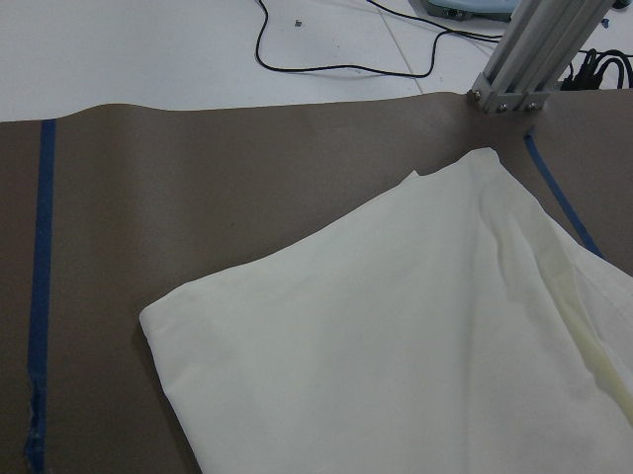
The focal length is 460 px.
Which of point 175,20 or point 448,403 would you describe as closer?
point 448,403

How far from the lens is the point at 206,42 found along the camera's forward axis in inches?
23.07

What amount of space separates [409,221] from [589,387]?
163 millimetres

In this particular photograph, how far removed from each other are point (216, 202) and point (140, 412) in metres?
0.15

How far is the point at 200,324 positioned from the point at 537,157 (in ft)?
1.07

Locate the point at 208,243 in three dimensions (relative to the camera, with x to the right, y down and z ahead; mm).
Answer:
(-74, 3, 313)

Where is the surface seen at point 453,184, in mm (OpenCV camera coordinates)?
(112, -46, 377)

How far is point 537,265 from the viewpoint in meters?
0.35

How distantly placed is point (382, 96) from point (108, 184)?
378 millimetres

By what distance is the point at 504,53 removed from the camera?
39.1 centimetres

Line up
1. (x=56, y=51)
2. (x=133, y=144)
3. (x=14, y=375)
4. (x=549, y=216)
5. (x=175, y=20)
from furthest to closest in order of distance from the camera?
1. (x=175, y=20)
2. (x=56, y=51)
3. (x=549, y=216)
4. (x=133, y=144)
5. (x=14, y=375)

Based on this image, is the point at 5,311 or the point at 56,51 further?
the point at 56,51

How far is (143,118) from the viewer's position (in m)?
0.36

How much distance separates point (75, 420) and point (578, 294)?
1.114ft

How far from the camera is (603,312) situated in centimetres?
33.4

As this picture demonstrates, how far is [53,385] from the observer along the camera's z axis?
0.822ft

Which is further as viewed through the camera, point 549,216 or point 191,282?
point 549,216

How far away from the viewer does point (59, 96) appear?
1.641 feet

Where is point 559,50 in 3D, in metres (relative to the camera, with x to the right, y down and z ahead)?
(0.203, -0.158, 0.383)

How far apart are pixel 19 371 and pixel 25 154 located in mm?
160

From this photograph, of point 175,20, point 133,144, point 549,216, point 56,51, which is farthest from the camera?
point 175,20

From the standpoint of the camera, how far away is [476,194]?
0.38 m

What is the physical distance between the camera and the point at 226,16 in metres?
0.62
